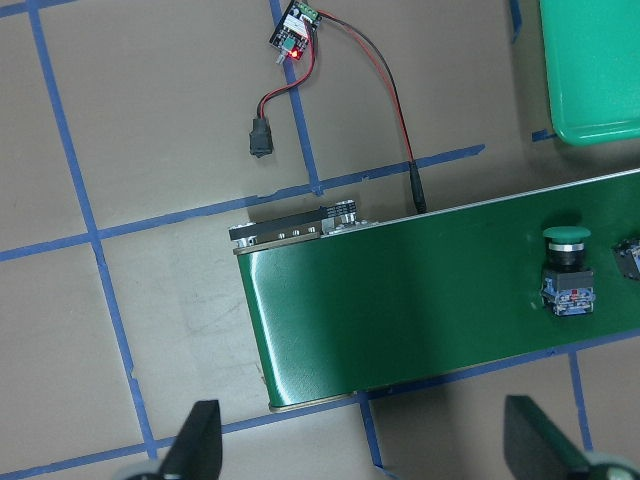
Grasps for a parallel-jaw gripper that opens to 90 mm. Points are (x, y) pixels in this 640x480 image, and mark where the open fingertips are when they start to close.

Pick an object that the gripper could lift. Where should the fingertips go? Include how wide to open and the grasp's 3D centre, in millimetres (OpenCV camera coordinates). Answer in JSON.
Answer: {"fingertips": [[532, 276], [597, 269]], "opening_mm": 62, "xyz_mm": [224, 29, 430]}

